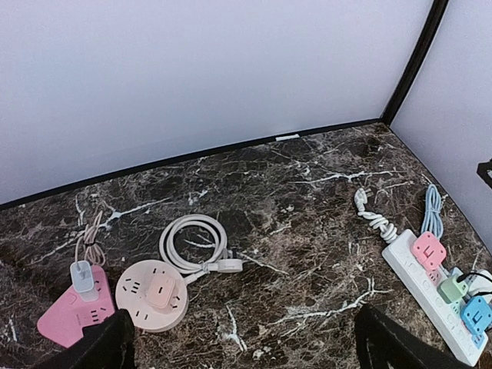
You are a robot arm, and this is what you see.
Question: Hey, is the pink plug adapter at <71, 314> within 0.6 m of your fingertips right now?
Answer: Yes

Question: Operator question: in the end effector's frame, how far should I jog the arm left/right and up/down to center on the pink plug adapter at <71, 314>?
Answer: Left by 0.225 m and down by 0.178 m

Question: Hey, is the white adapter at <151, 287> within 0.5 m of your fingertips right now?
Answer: Yes

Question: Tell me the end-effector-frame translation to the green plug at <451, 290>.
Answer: Right by 0.355 m, down by 0.205 m and forward by 0.161 m

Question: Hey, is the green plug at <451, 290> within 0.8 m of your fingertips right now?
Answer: Yes

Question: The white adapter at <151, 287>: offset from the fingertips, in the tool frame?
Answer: Left by 0.108 m, down by 0.139 m and forward by 0.148 m

